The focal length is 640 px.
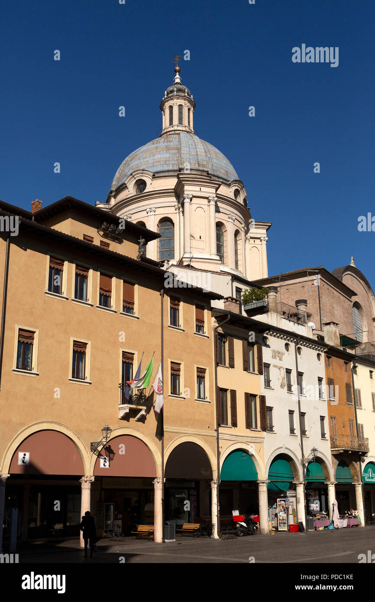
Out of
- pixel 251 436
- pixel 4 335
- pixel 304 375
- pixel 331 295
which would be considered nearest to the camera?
pixel 4 335

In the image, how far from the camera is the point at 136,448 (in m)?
27.7

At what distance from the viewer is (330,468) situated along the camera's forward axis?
1713 inches

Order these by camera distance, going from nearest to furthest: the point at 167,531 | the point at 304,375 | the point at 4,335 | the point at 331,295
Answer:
the point at 4,335
the point at 167,531
the point at 304,375
the point at 331,295

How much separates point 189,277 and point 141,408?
16319 mm

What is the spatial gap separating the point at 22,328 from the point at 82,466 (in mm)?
6073

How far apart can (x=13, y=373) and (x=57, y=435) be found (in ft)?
10.1

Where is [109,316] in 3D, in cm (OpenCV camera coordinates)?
(-339, 69, 2778)

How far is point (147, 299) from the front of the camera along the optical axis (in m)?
30.2

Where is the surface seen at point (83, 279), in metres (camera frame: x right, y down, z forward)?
(-4.42, -0.93, 27.19)

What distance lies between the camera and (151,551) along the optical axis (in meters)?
23.5

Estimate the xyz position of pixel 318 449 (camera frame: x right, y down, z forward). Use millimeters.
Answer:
(8703, 9886, 42500)

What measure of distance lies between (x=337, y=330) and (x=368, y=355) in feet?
21.6

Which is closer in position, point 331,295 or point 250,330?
point 250,330

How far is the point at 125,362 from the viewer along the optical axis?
28.3 metres

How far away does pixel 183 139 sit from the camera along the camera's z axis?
6500cm

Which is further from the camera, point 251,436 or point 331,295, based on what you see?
point 331,295

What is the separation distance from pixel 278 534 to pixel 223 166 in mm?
38641

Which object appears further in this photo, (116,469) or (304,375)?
(304,375)

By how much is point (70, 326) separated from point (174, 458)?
8.45m

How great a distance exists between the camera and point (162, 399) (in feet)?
90.9

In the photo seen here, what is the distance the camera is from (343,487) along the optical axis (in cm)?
4819
